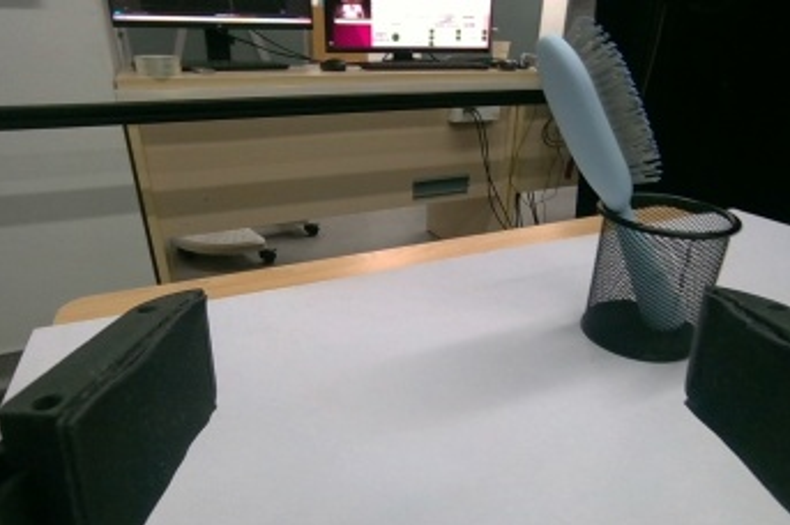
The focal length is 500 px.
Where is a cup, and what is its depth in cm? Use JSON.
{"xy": [662, 247], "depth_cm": 31.3}
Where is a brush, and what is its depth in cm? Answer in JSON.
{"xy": [588, 81], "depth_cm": 28.1}
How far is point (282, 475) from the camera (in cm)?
25.5
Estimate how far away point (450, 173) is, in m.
1.68
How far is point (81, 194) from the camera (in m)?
1.24
